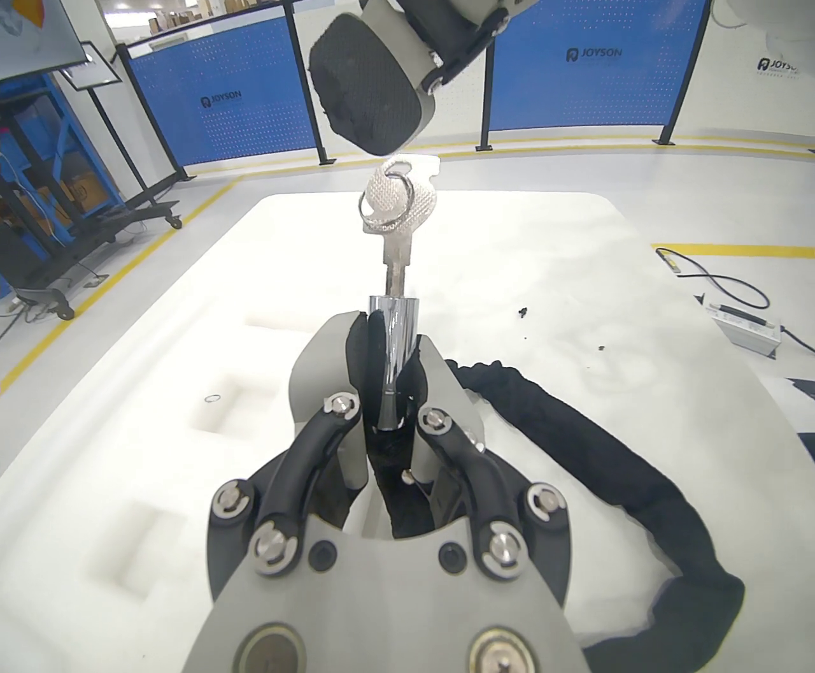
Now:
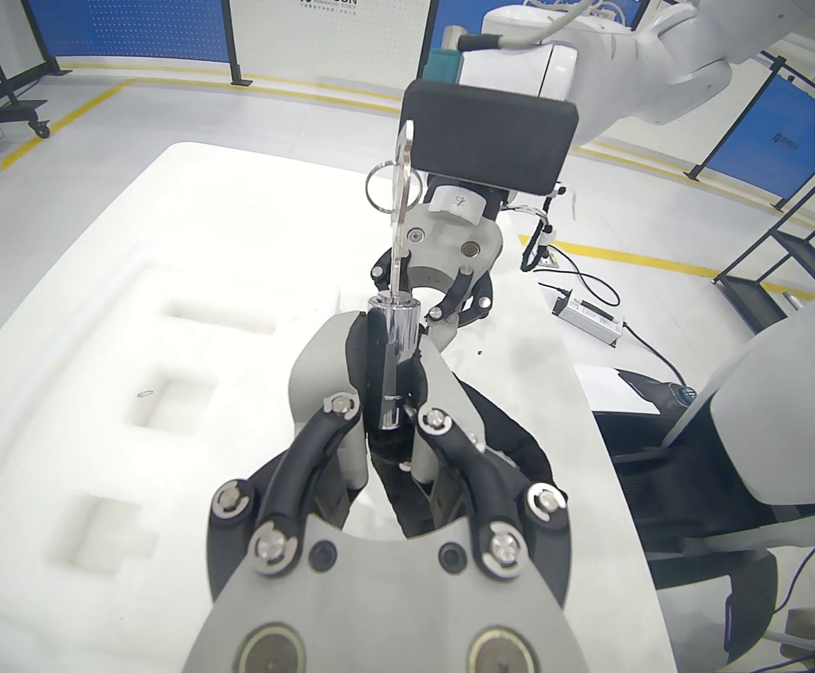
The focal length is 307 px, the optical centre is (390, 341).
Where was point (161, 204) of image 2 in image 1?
[251, 243]
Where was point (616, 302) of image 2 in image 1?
[765, 303]
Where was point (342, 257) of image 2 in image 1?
[417, 265]
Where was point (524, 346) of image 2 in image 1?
[663, 337]
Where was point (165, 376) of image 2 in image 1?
[237, 384]
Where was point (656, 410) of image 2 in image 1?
out of view
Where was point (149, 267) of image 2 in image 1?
[231, 287]
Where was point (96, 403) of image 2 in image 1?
[166, 408]
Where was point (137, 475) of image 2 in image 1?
[190, 483]
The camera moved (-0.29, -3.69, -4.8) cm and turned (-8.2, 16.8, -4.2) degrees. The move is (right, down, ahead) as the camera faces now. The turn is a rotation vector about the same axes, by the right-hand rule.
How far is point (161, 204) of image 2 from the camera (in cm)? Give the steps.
Match in image 1: (251, 243)
Lens distortion: too large to triangulate
Estimated depth ≈ 38.5 cm
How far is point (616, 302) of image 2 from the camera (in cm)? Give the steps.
Match in image 1: (765, 303)
Lens distortion: too large to triangulate
Estimated depth ≈ 145.2 cm
